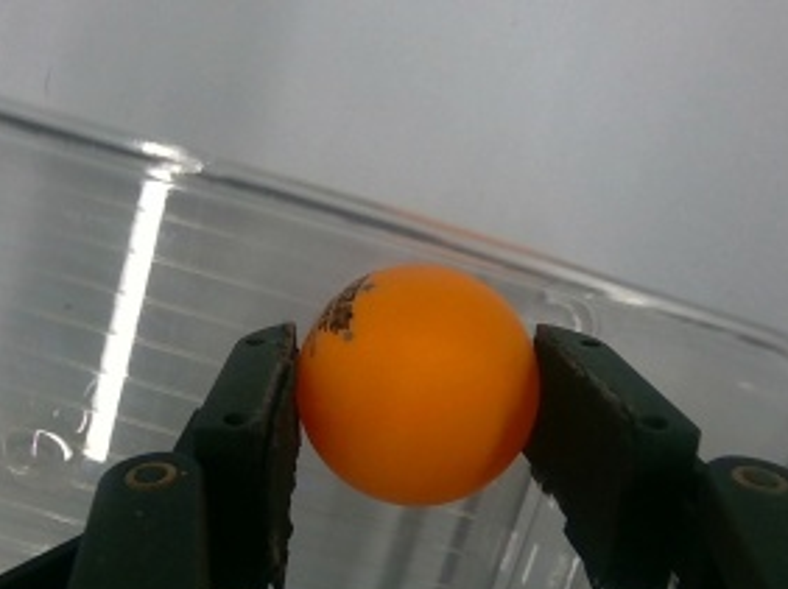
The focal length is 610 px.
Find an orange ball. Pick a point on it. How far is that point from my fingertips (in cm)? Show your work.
Where the fingertips would meet: pixel (414, 375), depth ≈ 11.4 cm
Orange ball: pixel (417, 383), depth ≈ 7.5 cm
Ahead = object depth - fingertip depth = 7.5 - 11.4 = -3.9 cm
Right of the fingertips ≈ -0.3 cm
Down from the fingertips ≈ -0.1 cm
Straight-line distance = sqrt(ahead^2 + right^2 + down^2) = sqrt((-3.9)^2 + (-0.3)^2 + (-0.1)^2) = 3.9 cm
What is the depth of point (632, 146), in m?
0.144
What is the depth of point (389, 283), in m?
0.086
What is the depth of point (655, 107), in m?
0.143
